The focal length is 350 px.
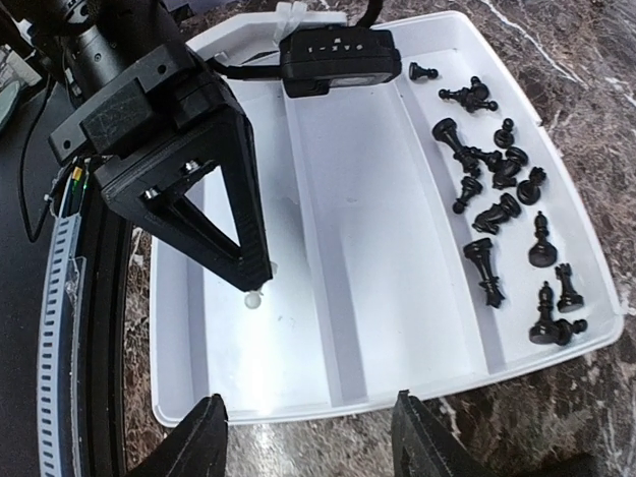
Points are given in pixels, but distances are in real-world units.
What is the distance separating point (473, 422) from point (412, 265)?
0.103m

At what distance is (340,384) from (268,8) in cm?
41.8

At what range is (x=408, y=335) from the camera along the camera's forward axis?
0.638ft

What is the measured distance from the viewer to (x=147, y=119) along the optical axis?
10.4 cm

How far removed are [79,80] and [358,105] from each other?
20.5cm

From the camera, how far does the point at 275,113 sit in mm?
284

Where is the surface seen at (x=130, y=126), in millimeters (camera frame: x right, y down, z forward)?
(-64, -38, 103)

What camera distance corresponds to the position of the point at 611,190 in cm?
19.4

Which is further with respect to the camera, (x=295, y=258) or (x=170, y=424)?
(x=295, y=258)

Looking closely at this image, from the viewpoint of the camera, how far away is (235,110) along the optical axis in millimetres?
130

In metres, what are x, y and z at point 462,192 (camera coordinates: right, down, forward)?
(0.094, -0.030, 0.213)

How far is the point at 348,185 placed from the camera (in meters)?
0.241

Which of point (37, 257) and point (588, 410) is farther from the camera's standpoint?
point (37, 257)

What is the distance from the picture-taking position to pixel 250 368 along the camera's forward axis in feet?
0.685

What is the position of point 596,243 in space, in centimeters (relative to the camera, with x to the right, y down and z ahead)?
(15.4, 0.3, 15.0)

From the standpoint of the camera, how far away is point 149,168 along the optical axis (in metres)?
0.123

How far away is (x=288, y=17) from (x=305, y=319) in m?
0.167

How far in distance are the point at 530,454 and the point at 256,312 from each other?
0.643ft

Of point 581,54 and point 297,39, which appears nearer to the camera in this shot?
point 297,39

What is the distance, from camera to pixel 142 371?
0.228 m

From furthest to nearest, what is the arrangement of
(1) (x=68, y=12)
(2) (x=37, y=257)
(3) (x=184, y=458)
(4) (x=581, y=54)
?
(2) (x=37, y=257) → (4) (x=581, y=54) → (1) (x=68, y=12) → (3) (x=184, y=458)

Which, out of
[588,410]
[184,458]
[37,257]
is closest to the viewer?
[184,458]

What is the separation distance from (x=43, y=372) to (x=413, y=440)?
1.132ft
